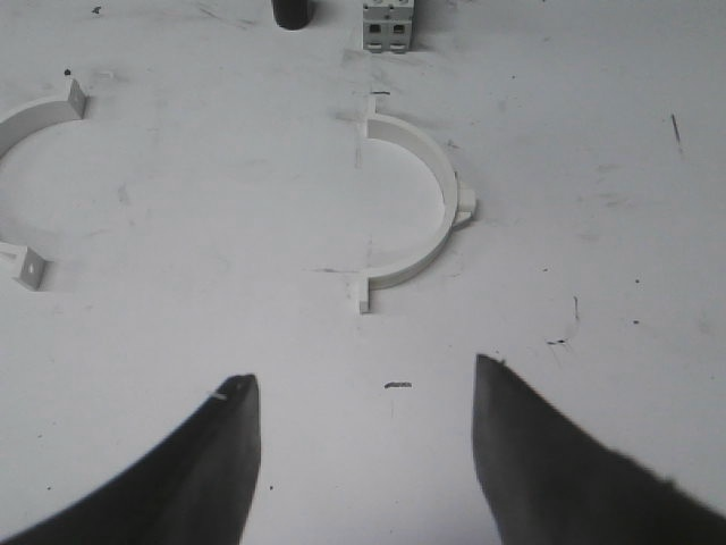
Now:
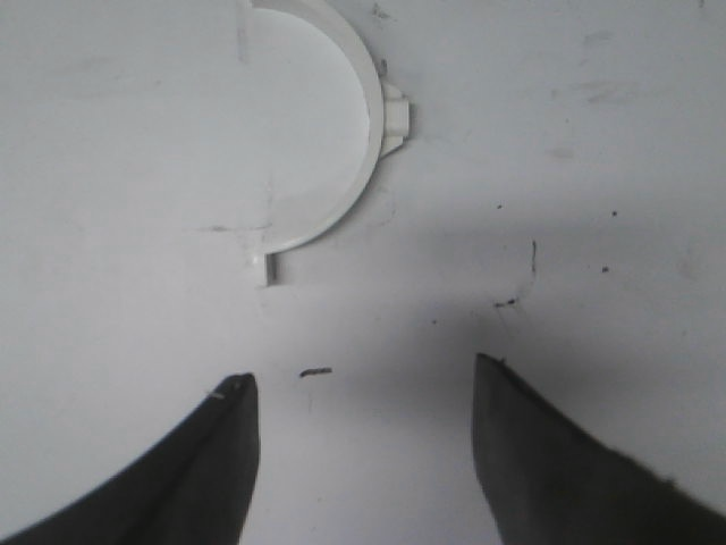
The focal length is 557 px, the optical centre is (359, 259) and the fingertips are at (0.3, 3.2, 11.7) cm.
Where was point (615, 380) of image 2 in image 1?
[655, 412]
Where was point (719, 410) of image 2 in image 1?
out of view
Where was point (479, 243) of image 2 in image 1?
[531, 295]
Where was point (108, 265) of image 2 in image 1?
[242, 290]
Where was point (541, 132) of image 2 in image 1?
[573, 222]
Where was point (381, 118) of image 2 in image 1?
[455, 199]
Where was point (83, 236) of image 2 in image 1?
[228, 269]
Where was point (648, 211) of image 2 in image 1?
[664, 282]
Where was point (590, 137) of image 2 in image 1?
[611, 228]
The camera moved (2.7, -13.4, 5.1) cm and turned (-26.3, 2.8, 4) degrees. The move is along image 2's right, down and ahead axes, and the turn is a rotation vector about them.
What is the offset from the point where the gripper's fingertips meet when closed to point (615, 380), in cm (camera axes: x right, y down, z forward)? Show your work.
Match in image 1: (655, 412)
Lens distortion: small
Without the rotation = (655, 412) rotated by (26.3, -2.8, -4) degrees = (619, 131)
Parallax in y = 131 - 380 = -249 px
Pixels from centre = 131 - 259 = -128 px
Depth = (focal length * move down - pixels from centre * move ahead) / parallax = (557 * (-13.4) - (-128) * 5.1) / (-249) = (-7463.8 - (-652.8)) / (-249) = -6811 / (-249) = 27.4 cm
Right of the camera ~ 12.4 cm
Down from the camera ~ 5.9 cm
Offset = (right, down, depth) - fingertips = (12.4, 5.9, 27.4) - (0.3, 3.2, 11.7) = (12.1, 2.7, 15.7) cm
Between the fingers? no
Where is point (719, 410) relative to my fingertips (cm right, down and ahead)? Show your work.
Match in image 1: out of view, so can't triangulate
Estimated depth ~ 27.8 cm
Right of the camera ~ 17.8 cm
Down from the camera ~ 7.5 cm
Offset = (right, down, depth) - fingertips = (17.8, 7.5, 27.8) - (0.3, 3.2, 11.7) = (17.5, 4.3, 16.1) cm
Between the fingers? no
